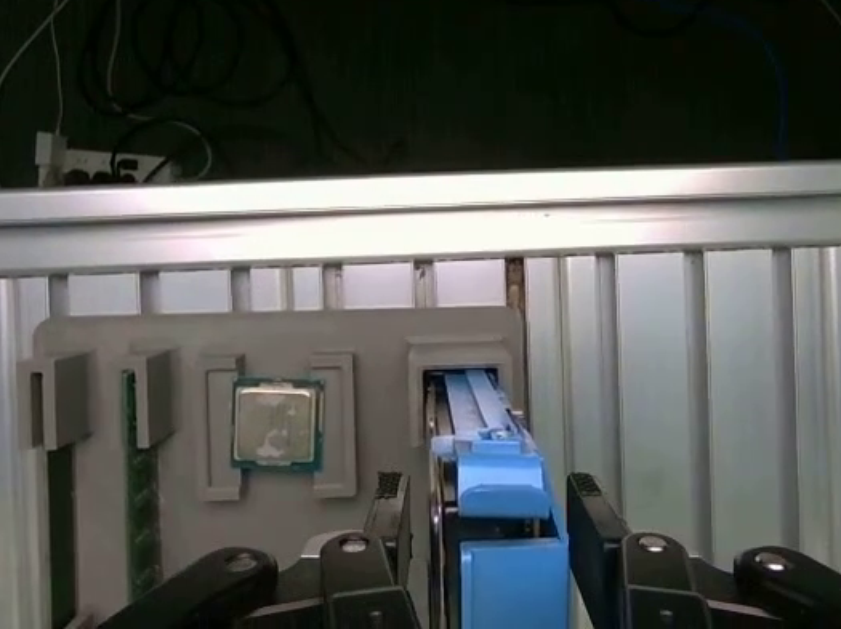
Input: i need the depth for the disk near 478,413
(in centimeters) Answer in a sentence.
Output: Looking through the camera, the disk near 478,413 is about 18 cm away.
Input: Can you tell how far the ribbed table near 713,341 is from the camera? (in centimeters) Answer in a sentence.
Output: Along the camera's viewing axis, the ribbed table near 713,341 is 28 cm out.
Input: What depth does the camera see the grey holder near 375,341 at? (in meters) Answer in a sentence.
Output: The camera is separated from the grey holder near 375,341 by 0.27 m.
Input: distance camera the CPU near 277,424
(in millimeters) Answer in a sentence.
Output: The CPU near 277,424 lies at roughly 254 mm from the camera.
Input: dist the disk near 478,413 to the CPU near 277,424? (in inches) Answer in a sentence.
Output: The disk near 478,413 and the CPU near 277,424 are 4 in apart.
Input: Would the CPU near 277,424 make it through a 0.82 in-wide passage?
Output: No
